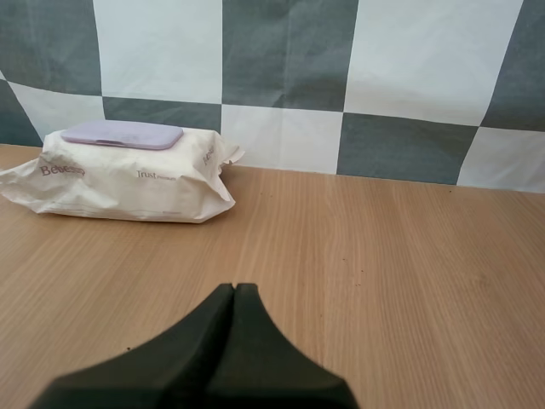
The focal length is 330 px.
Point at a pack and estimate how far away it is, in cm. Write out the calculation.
Pixel: (118, 175)
Opposite edges: (24, 163), (220, 178)
Apparent size = √((220 − 24)² + (178 − 163)²) = 197 px
Real size ≈ 18.8 cm
Depth = focal length × real size / apparent size = 330 × 18.8 / 197 = 31.5 cm
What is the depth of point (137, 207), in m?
0.322
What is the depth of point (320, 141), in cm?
43.4
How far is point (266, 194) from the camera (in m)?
0.397
